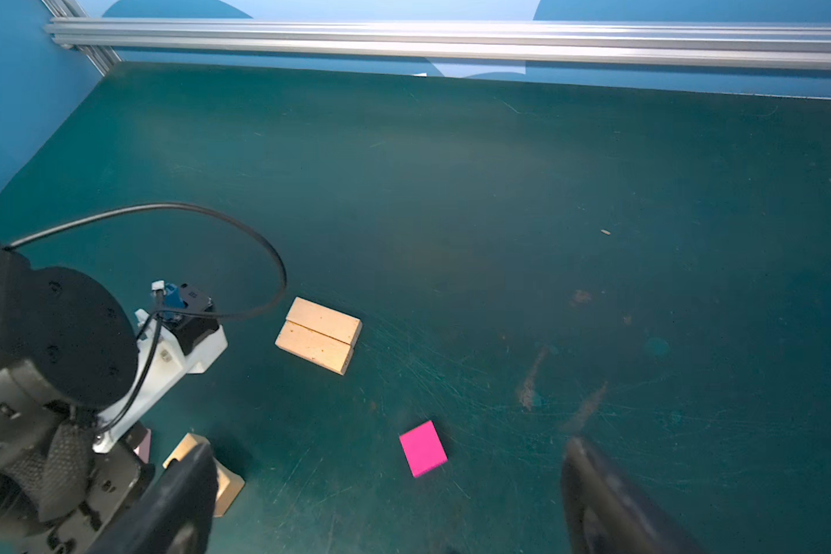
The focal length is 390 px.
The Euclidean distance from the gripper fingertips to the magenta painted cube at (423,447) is 254 millimeters.
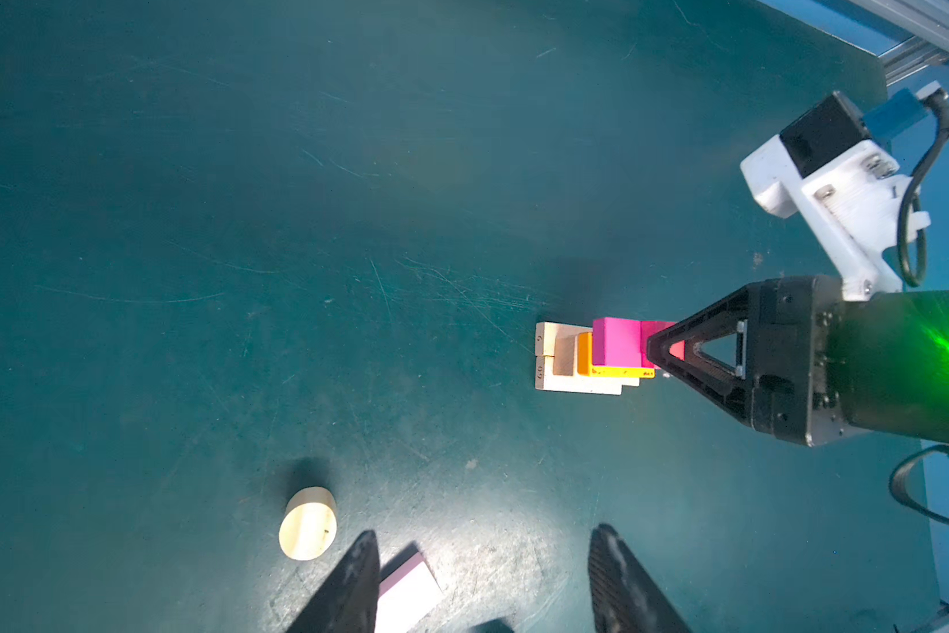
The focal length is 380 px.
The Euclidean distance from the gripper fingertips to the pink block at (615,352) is 182 millimeters.
